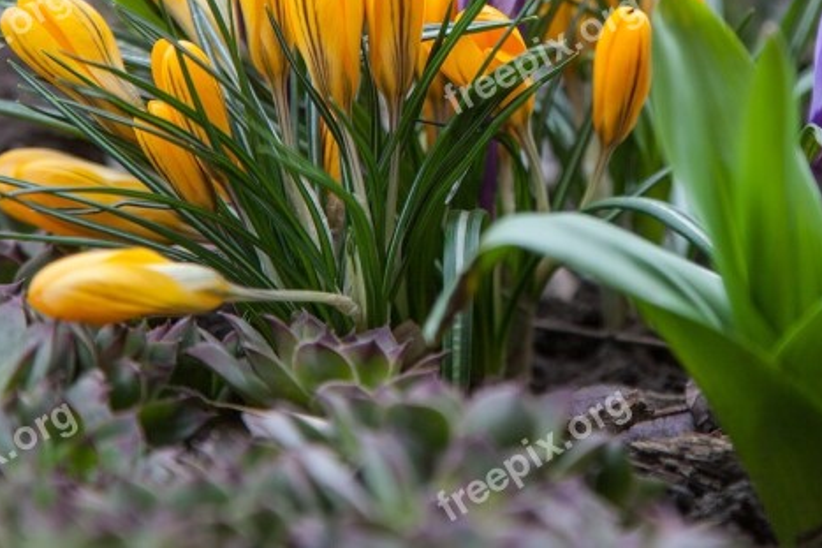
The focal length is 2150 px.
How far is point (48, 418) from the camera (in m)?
0.341
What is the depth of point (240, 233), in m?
0.379
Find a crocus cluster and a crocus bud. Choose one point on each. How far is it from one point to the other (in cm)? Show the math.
Crocus cluster: at (319, 25), depth ≈ 35.7 cm
Crocus bud: at (124, 288), depth ≈ 33.8 cm
Gap across the image ≈ 5.1 cm
Depth gap = 35.7 - 33.8 = 1.9 cm
Distance = √(gap across the image² + depth gap²) = √(5.1² + 1.9²) = 5.4 cm
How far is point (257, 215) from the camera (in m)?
0.380
